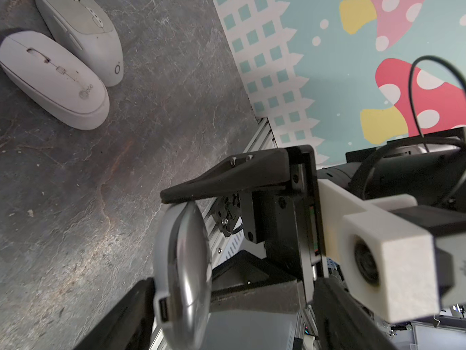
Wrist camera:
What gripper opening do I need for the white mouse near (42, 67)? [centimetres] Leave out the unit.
5.8
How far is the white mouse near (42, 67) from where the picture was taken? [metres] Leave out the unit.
0.212
